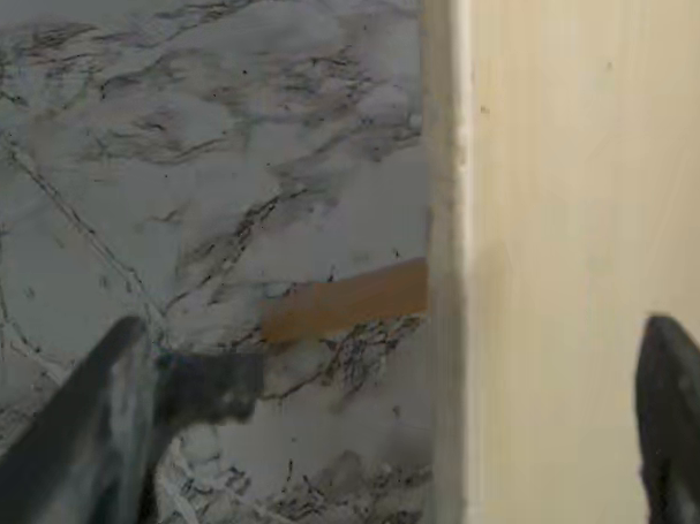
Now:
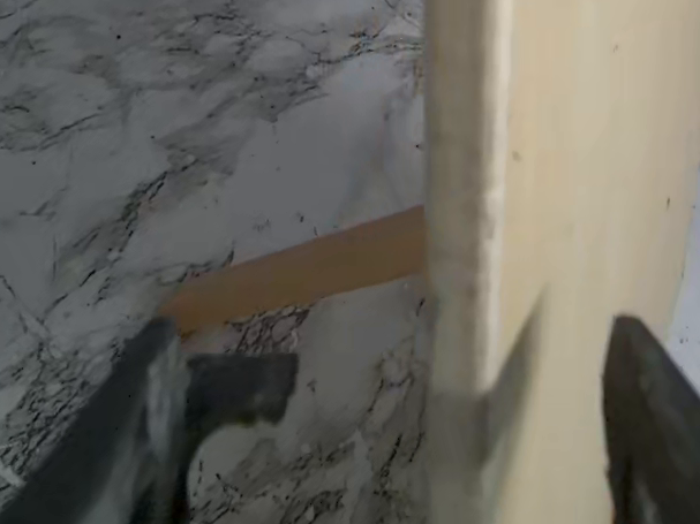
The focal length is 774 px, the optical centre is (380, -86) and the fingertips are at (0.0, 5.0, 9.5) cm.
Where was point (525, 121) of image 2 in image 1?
[493, 83]
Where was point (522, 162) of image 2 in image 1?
[492, 116]
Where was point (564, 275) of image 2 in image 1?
[553, 239]
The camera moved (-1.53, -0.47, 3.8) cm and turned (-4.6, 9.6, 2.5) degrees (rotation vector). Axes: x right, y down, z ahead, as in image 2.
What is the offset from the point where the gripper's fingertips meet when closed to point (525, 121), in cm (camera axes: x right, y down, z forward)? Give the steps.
Same point in image 1: (493, 83)
Lens distortion: small
Without the rotation = (493, 83) rotated by (4.6, -9.6, -2.5) degrees = (368, 15)
Parallax in x = 368 - 525 = -157 px
Pixels from centre = 368 - 380 = -12 px
Depth = (focal length * move right - pixels from centre * move ahead) / parallax = (774 * (-1.53) - (-12) * 3.8) / (-157) = (-1184.22 - (-45.6)) / (-157) = -1138.62 / (-157) = 7.3 cm
Right of the camera = (x - centre x) * depth / focal length = (525 - 380) * 7.3 / 774 = 1.4 cm
Down from the camera = (y - centre y) * depth / focal length = (121 - (-86)) * 7.3 / 774 = 2.0 cm
From the fingertips = (right, down, depth) - fingertips = (1.4, 2.0, 7.3) - (0.0, 5.0, 9.5) = (1.4, -3.0, -2.2) cm
Between the fingers? no
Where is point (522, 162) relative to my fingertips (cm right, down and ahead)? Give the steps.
Same point in image 1: (492, 116)
Lens distortion: small
Without the rotation = (492, 116) rotated by (4.6, -9.6, -2.5) degrees = (368, 47)
Parallax in x = 368 - 522 = -154 px
Pixels from centre = 368 - 380 = -12 px
Depth = (focal length * move right - pixels from centre * move ahead) / parallax = (774 * (-1.53) - (-12) * 3.8) / (-154) = (-1184.22 - (-45.6)) / (-154) = -1138.62 / (-154) = 7.4 cm
Right of the camera: about 1.3 cm
Down from the camera: about 2.2 cm
From the fingertips = (right, down, depth) - fingertips = (1.3, 2.2, 7.4) - (0.0, 5.0, 9.5) = (1.3, -2.8, -2.1) cm
Between the fingers? no
